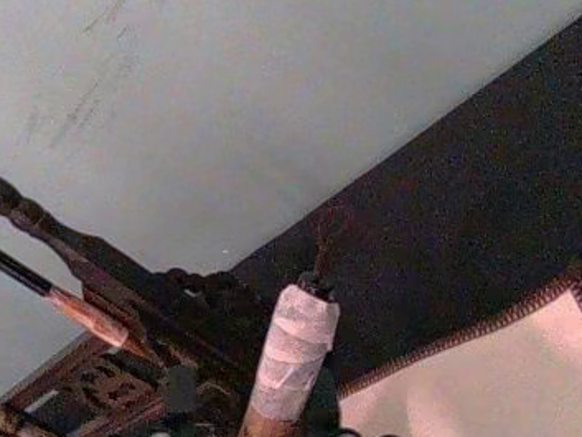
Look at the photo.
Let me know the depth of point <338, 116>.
~394 millimetres
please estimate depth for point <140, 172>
~440 millimetres
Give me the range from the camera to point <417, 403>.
~266 millimetres
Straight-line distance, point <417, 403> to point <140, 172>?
~253 millimetres
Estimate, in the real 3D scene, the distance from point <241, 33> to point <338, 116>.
~78 millimetres
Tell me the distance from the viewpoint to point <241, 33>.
~361 millimetres
